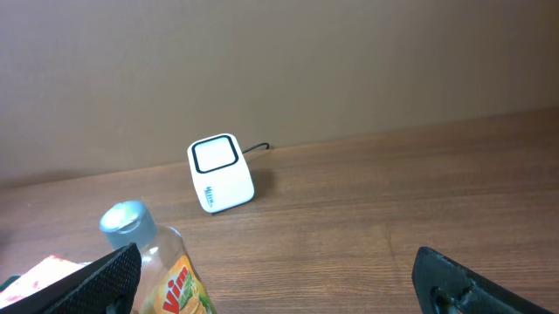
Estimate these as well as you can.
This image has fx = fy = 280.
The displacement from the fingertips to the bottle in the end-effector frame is 0.08 meters to the left, 0.11 meters down and 0.07 meters forward.
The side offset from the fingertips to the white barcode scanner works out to 0.09 meters to the left.
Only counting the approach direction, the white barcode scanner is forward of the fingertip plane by 0.32 meters.
